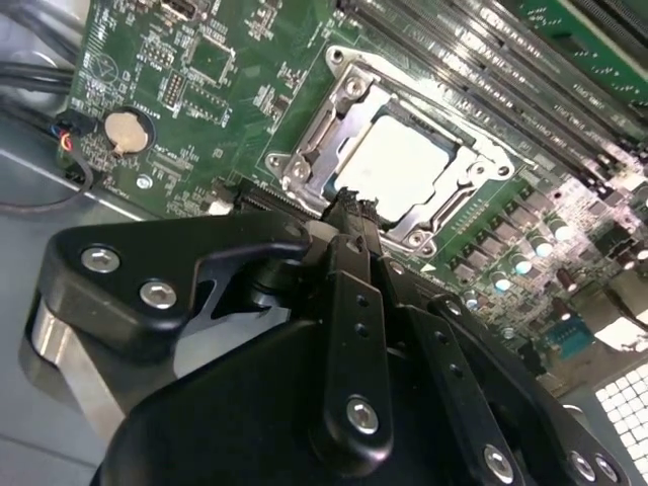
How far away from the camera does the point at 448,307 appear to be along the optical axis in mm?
116

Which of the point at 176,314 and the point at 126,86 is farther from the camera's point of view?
the point at 126,86

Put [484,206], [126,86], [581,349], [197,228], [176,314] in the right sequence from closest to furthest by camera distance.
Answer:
1. [176,314]
2. [197,228]
3. [126,86]
4. [484,206]
5. [581,349]

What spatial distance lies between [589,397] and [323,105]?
0.21 m

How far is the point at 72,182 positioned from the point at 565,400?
295 millimetres

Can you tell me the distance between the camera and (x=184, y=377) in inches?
2.54

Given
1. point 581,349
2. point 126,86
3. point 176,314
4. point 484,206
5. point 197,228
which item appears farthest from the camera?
point 581,349

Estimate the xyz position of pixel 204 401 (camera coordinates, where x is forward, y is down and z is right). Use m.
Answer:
(0.061, 0.024, -0.018)

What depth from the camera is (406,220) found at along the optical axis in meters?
0.20

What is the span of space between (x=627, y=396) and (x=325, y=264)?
0.642ft

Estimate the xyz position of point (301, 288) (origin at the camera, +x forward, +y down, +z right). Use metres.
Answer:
(0.111, 0.013, -0.006)

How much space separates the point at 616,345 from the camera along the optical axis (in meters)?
0.21

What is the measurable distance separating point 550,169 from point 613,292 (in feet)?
0.27

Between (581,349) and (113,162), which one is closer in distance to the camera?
(113,162)

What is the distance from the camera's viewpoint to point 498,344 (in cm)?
10.9

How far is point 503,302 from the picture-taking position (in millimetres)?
236

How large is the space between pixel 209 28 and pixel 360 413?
161 millimetres

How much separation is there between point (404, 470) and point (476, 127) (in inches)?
6.06

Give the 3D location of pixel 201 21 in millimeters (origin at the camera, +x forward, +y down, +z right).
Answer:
(163, -90, -49)

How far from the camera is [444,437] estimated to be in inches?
2.72

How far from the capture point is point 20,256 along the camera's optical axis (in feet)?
0.53

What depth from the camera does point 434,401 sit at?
0.249 ft

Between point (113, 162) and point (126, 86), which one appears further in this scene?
point (113, 162)
